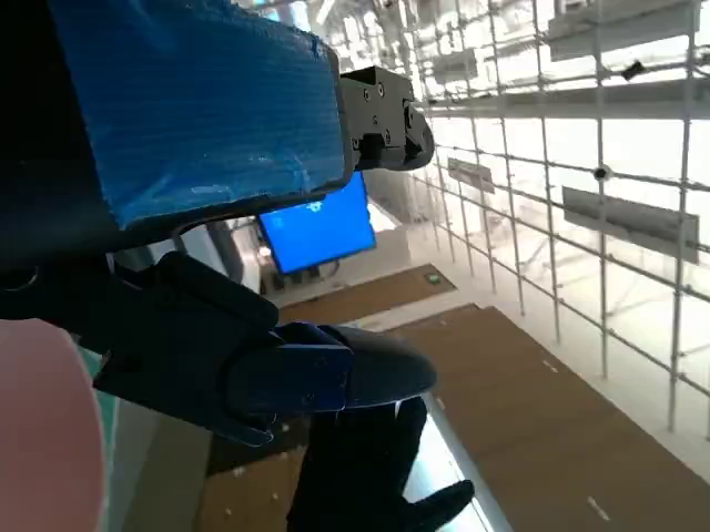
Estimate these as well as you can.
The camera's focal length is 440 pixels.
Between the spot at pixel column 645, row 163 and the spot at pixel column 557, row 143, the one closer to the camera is the spot at pixel column 645, row 163.
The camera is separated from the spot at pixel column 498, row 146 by 12.3 feet.
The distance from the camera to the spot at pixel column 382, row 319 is 12.7 feet.
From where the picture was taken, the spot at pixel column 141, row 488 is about 6.2 feet away.
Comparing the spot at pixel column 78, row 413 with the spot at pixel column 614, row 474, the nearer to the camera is the spot at pixel column 78, row 413.
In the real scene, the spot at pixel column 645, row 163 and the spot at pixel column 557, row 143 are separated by 2.4 feet, point to point.
